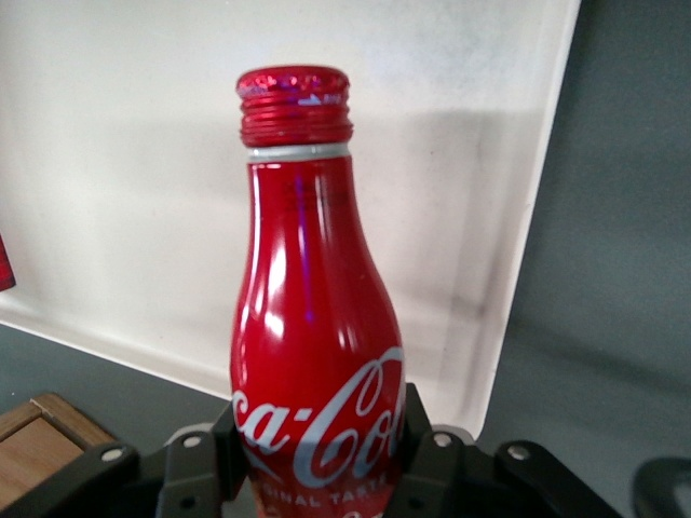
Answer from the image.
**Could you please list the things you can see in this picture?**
I can see a red Coca-Cola bottle, a white tray, black gripper fingers, a wooden item and part of something red on a grey surface.

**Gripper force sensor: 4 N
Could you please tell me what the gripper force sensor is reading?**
It reads 4 N.

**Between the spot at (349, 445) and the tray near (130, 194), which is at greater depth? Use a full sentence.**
Comparing the tray near (130, 194) and the spot at (349, 445), the more distant object is the tray near (130, 194).

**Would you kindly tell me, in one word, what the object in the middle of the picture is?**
Bottle.

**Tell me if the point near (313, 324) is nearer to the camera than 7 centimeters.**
no

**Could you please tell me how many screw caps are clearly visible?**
Just one.

